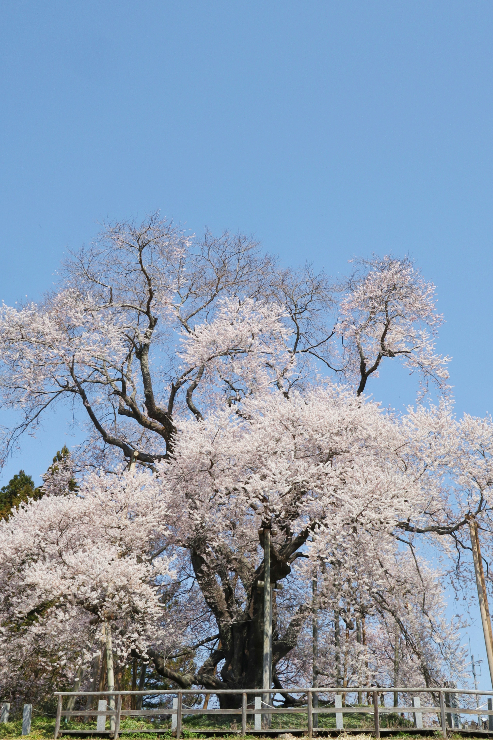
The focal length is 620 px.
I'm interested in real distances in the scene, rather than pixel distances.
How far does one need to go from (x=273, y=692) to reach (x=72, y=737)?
463 centimetres

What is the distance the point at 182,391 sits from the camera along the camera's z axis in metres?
24.9

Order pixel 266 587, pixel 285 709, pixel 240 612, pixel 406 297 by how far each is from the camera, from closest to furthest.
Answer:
pixel 285 709 < pixel 266 587 < pixel 240 612 < pixel 406 297

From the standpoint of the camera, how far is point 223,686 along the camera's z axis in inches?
746

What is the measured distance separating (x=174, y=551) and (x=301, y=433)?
18.7ft

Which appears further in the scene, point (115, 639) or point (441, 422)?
point (441, 422)

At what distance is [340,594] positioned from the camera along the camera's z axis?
1588cm

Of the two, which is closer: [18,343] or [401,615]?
[401,615]

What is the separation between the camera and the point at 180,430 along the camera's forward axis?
792 inches

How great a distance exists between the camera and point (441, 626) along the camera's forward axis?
1914cm

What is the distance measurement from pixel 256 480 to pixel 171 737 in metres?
6.34

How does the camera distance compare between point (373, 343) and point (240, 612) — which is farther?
point (373, 343)

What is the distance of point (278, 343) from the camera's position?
23.9 metres

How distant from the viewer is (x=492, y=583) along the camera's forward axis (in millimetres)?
18641

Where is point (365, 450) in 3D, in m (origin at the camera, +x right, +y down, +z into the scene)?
(3.69, 2.50, 19.30)

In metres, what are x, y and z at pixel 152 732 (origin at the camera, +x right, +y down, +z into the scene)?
(-2.11, 8.16, 14.05)

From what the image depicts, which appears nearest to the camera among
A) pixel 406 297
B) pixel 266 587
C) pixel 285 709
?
pixel 285 709

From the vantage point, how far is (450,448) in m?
19.6

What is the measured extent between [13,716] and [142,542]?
782 centimetres

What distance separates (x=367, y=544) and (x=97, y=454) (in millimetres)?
13887

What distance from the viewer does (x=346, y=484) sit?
18516 millimetres

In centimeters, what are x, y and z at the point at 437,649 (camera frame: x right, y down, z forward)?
(560, 820, 1831)

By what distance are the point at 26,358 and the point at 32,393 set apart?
128 centimetres
